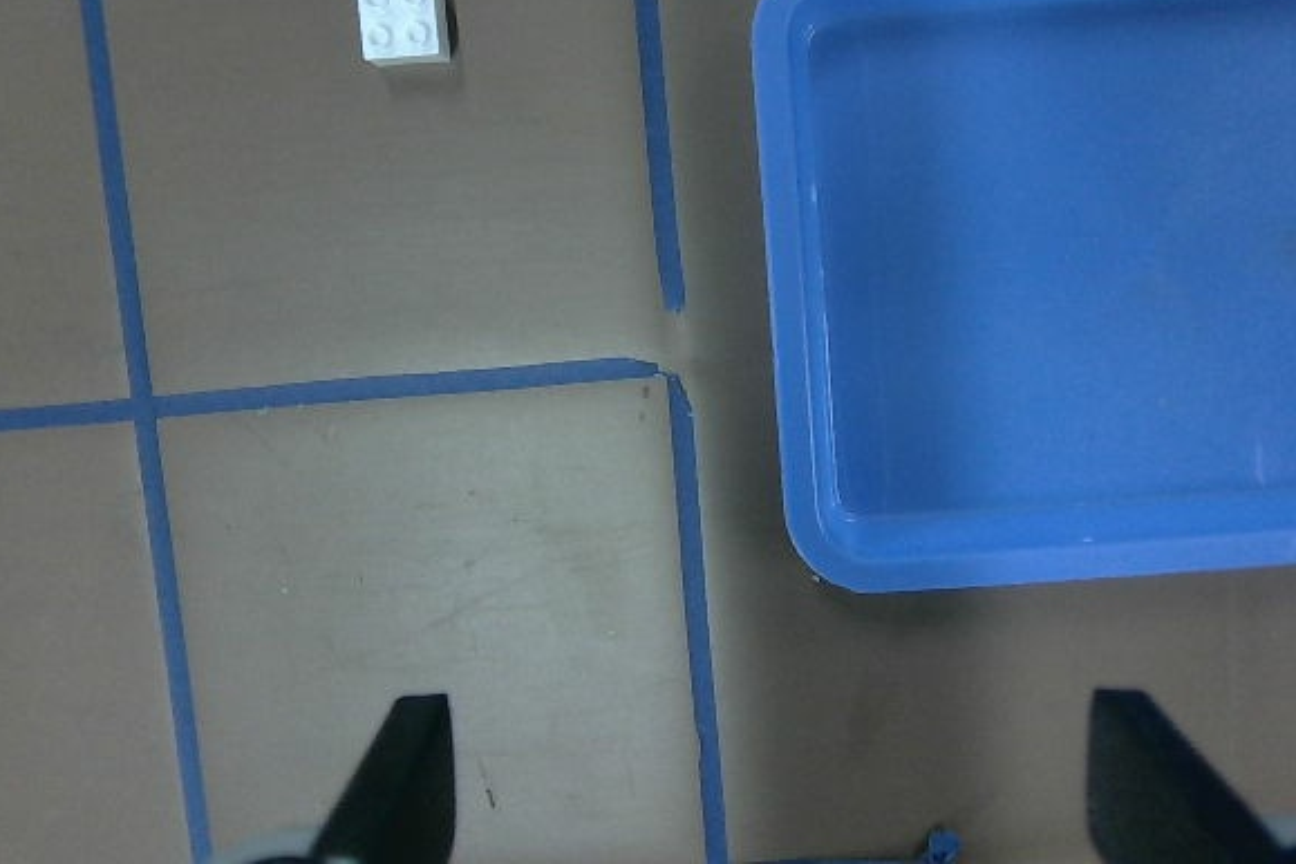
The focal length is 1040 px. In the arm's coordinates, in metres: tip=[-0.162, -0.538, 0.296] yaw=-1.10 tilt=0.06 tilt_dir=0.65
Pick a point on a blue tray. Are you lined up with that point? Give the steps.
Blue tray: at (1084, 164)
Spot straight below the gripper: (737, 425)
Gap right in the picture ≈ 0.151 m
Gap up in the picture ≈ 0.112 m
Picture right, in the arm's axes = (cos(yaw), sin(yaw)) = (cos(-1.10), sin(-1.10)) = (0.454, -0.891)
Picture up, in the arm's axes = (-sin(yaw), cos(yaw)) = (0.891, 0.454)
Move = gap right × picture right + gap up × picture up = 0.151 × (0.454, -0.891) + 0.112 × (0.891, 0.454) = (0.168, -0.084) m
Goal = tip + move = (-0.162, -0.538) + (0.168, -0.084) = (0.006, -0.622) m
Length of the move = √(0.168² + (-0.084)²) = 0.188 m
Lined up (within 0.02 m)? 0.188 ≥ 0.02, so no
